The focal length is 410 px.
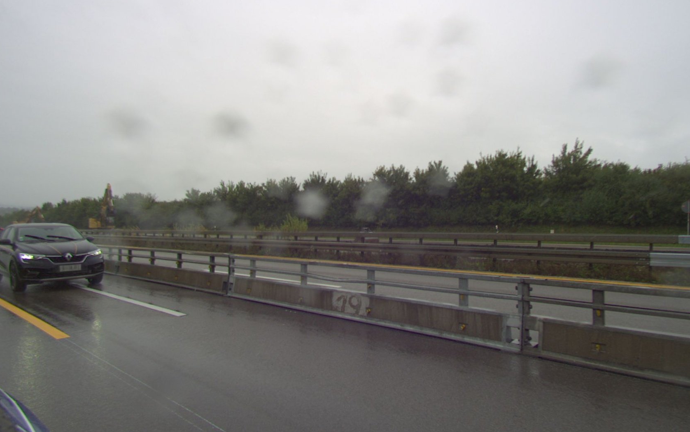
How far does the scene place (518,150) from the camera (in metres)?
39.2

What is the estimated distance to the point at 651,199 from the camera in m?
30.4

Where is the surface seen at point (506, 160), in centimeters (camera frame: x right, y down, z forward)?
(1527, -503, 3853)

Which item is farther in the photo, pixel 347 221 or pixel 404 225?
pixel 347 221

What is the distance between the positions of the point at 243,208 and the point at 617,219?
49158 millimetres

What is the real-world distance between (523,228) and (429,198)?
406 inches

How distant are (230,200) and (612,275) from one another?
204ft

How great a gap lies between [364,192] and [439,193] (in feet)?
31.6

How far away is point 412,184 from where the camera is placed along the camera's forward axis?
48318 mm

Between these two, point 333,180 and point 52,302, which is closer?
point 52,302

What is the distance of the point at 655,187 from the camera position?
99.9 ft

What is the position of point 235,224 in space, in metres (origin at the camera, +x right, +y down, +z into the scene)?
(-17.35, 1.25, 65.22)

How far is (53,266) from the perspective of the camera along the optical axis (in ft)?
33.3

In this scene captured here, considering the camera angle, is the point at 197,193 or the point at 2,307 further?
the point at 197,193

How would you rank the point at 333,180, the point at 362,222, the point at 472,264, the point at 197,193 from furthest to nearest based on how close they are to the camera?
the point at 197,193 → the point at 333,180 → the point at 362,222 → the point at 472,264

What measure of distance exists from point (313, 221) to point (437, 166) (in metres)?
18.6

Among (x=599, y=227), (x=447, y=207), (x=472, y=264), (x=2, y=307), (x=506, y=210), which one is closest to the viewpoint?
(x=2, y=307)

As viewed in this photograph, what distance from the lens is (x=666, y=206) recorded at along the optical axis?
2930 centimetres

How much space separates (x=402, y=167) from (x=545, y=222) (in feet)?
54.8

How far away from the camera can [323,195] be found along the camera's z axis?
5322cm

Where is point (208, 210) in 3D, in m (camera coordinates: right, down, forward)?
(-23.84, -1.05, 72.20)

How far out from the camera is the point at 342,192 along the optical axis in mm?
51774

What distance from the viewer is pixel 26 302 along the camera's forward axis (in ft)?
27.7
